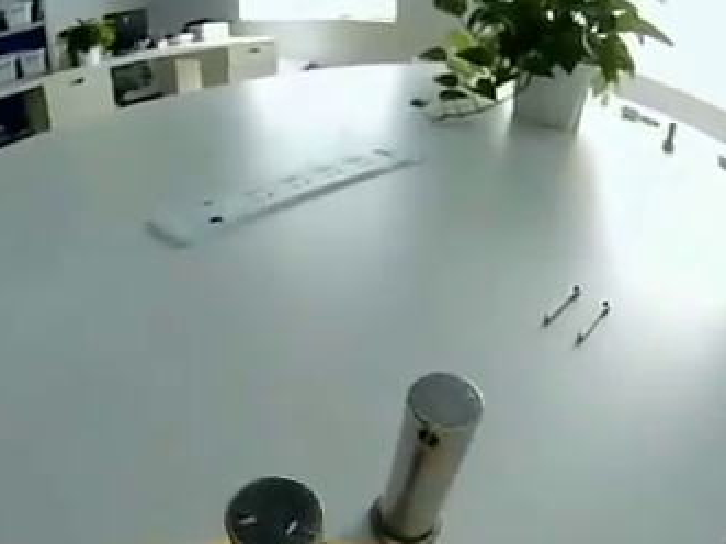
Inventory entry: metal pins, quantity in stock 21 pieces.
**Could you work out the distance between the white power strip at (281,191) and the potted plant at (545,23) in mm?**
558 mm.

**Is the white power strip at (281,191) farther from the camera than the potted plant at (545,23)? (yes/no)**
No.

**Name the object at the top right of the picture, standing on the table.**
It is a leafy green plant in a white pot.

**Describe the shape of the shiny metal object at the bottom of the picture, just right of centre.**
It is an upright cylinder with a flat round top.

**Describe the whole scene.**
A large, pale table with a curved far edge fills most of the view, with a long white strip, a leafy potted plant and a few small metal pieces on it. Two rounded parts, one metallic and one dark-topped, stand at the bottom edge. Behind the table are shelves and low cabinets in a brightly lit room.

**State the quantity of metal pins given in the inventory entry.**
The inventory entry lists 21 pieces.

